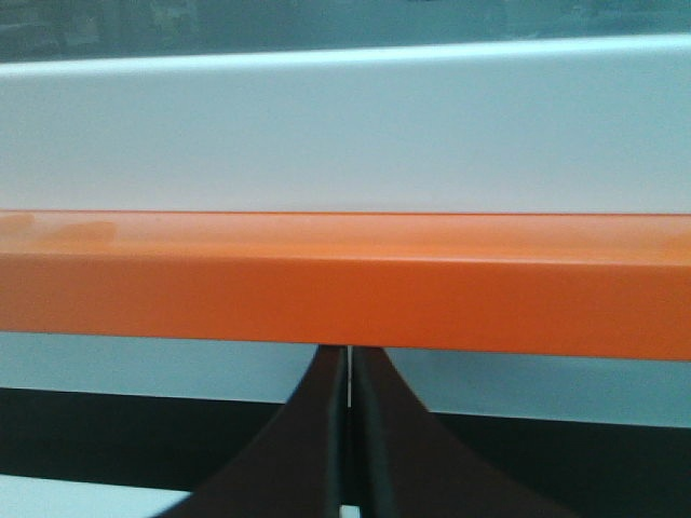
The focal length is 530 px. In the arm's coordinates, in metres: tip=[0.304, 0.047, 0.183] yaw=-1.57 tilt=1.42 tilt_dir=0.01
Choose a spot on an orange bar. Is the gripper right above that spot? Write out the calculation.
Orange bar: pixel (545, 285)
Spot straight below the gripper: (347, 373)
Gap right in the image: about 0.039 m
Gap up in the image: about -0.005 m, ignoring height (the point only appears above the landing spot because of the viewpoint)
Image right, in the arm's axes = (cos(yaw), sin(yaw)) = (cos(-1.57), sin(-1.57)) = (0.001, -1.000)
Image up, in the arm's axes = (-sin(yaw), cos(yaw)) = (1.000, 0.001)
Move = gap right * image right + gap up * image up = 0.039 * (0.001, -1.000) + (-0.005) * (1.000, 0.001) = (-0.005, -0.039) m
New position = tip + move = (0.304, 0.047) + (-0.005, -0.039) = (0.299, 0.008) m
Length of the move = sqrt((-0.005)^2 + (-0.039)^2) = 0.039 m
Lined up (within 0.02 m)? 0.039 >= 0.02, so no
